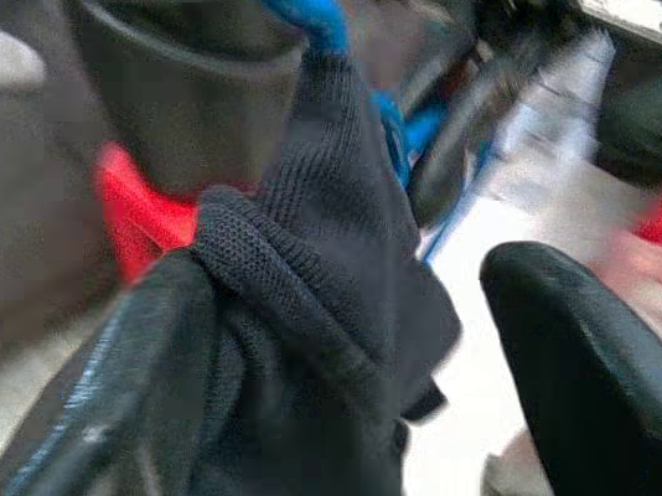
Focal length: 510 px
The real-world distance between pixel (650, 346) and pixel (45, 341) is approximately 1046 millimetres.
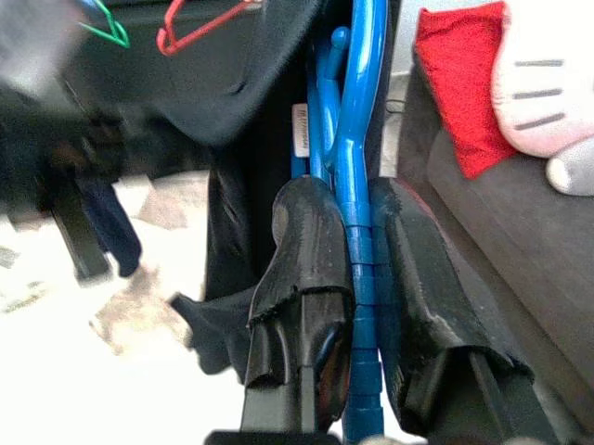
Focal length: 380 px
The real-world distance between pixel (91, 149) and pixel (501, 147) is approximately 712 millimetres.
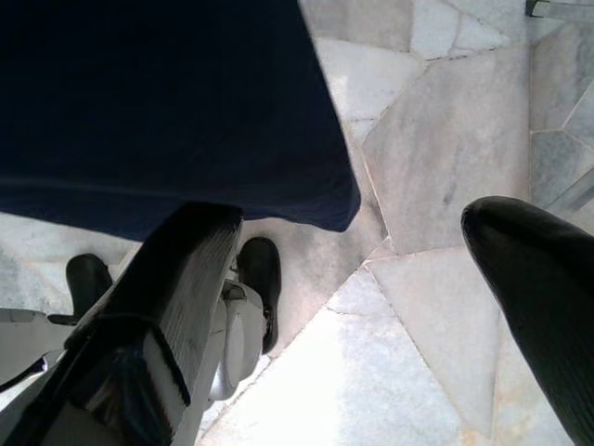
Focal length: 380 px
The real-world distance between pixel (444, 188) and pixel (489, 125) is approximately 129 millimetres.
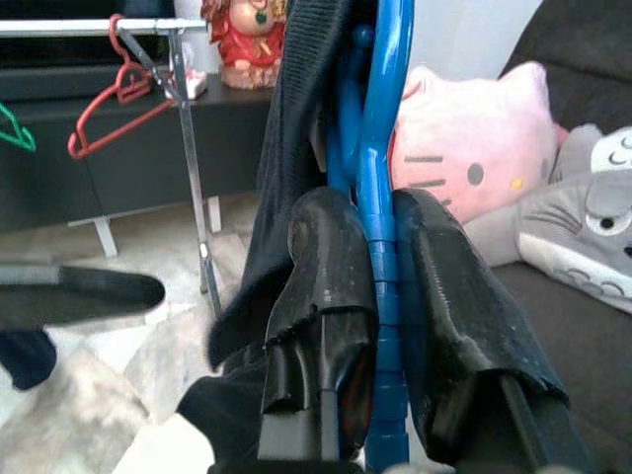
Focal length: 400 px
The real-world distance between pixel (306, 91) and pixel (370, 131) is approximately 28 millimetres.
